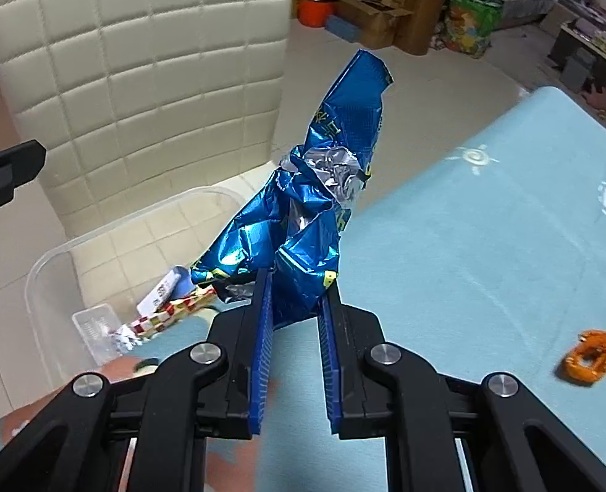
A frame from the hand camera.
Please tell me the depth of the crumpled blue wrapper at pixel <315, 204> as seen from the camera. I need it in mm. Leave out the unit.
108

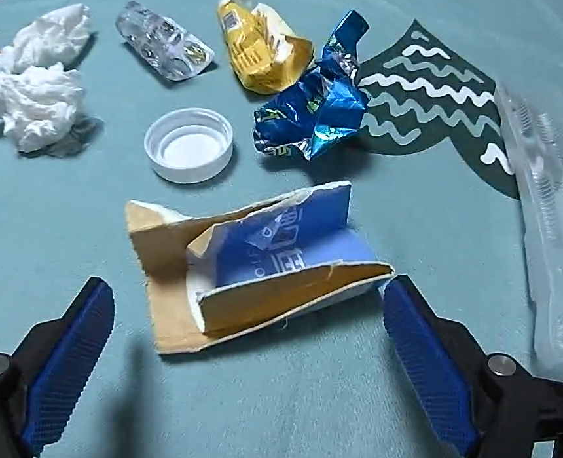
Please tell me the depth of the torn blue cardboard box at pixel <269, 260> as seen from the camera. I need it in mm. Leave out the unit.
148

